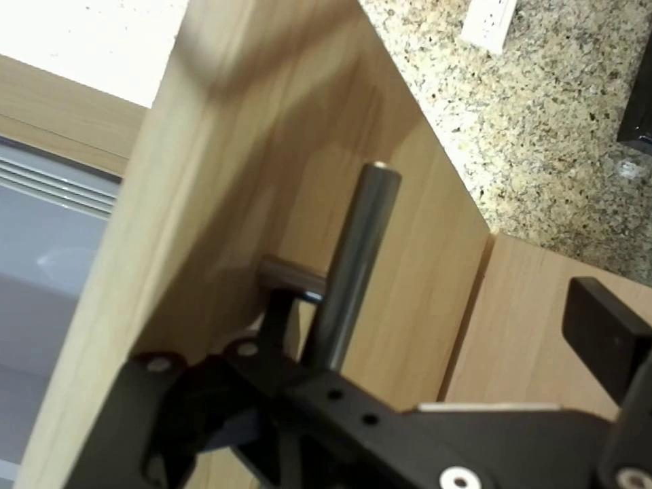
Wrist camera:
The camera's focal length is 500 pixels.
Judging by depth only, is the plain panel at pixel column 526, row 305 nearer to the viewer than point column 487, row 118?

yes

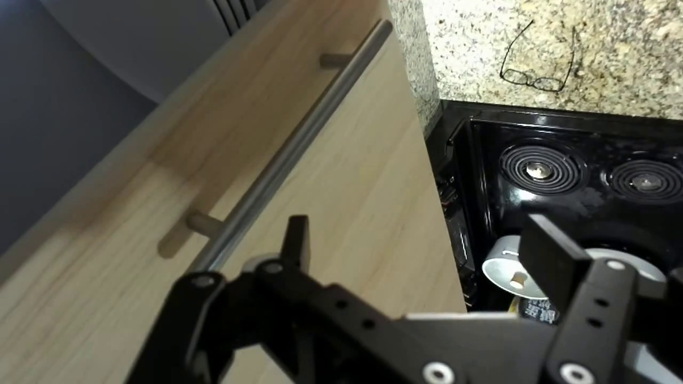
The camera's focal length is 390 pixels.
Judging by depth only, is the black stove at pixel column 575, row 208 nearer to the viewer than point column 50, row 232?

no

